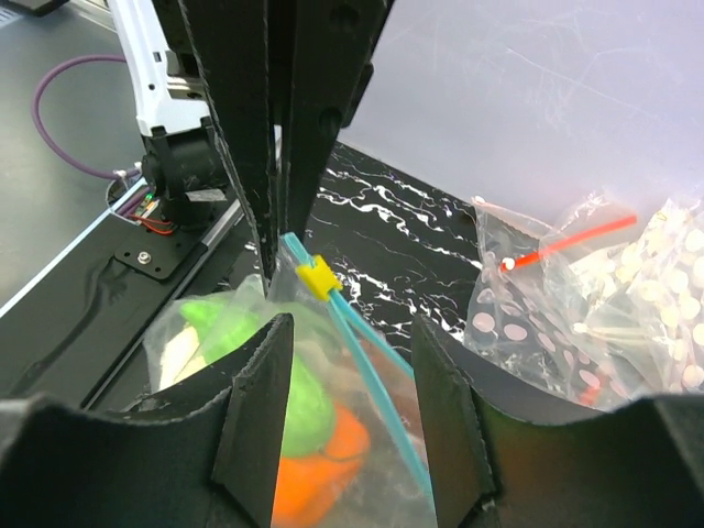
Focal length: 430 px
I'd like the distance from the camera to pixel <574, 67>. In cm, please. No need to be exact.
I'd say 54 cm.
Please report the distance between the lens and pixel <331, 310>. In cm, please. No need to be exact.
Looks like 15 cm.
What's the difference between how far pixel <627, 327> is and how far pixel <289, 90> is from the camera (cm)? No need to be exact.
The gap is 45 cm.
